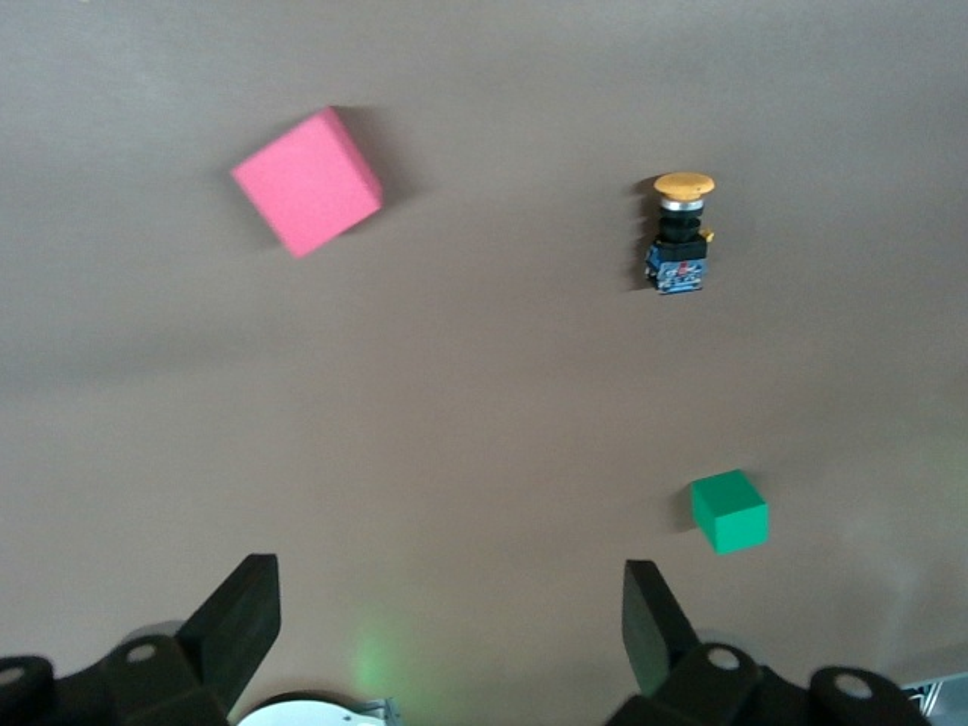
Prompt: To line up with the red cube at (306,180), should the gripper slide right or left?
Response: left

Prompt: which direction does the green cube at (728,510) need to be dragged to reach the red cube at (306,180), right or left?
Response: left

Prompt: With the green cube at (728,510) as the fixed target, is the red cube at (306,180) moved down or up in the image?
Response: down

